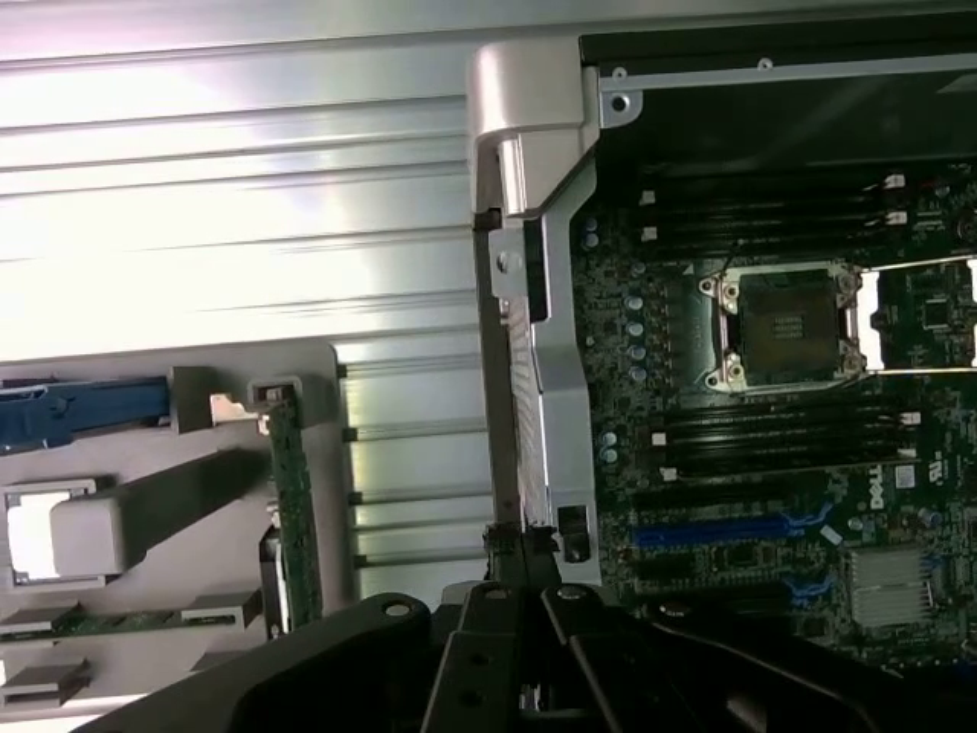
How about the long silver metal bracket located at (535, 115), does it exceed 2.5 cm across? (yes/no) Yes.
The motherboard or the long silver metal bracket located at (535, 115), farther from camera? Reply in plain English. The motherboard is farther.
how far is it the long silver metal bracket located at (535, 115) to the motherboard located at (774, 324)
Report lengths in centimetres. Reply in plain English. I get 22.4 cm.
